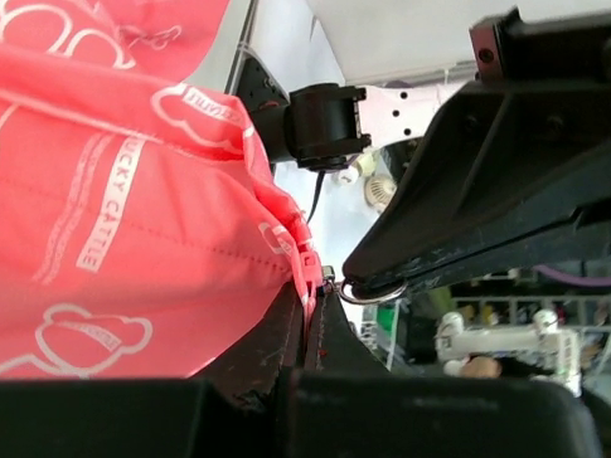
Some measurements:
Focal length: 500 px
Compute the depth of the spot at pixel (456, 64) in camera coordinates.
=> Around 805 mm.
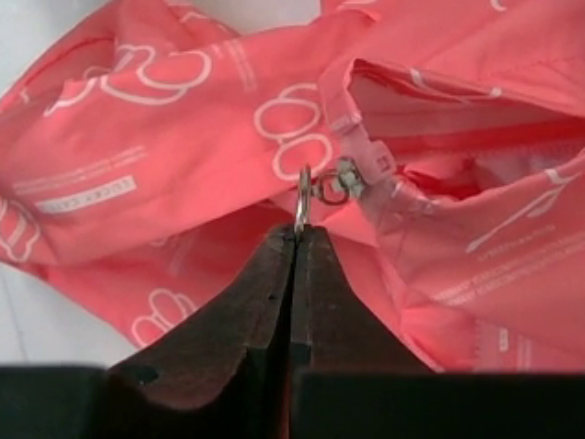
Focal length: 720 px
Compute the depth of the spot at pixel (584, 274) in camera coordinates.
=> Around 184 mm.
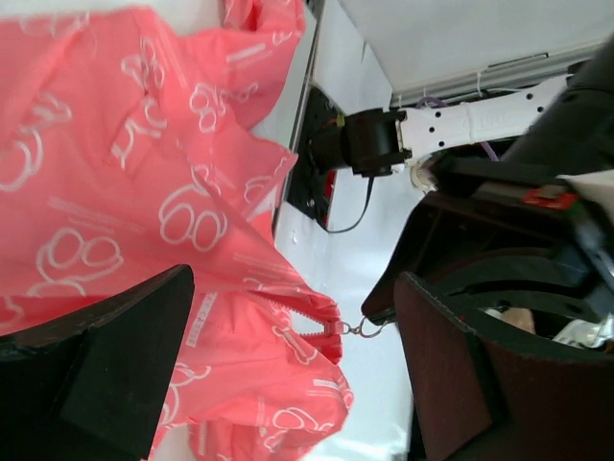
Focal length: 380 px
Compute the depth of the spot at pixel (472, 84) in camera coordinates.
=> Around 740 mm.
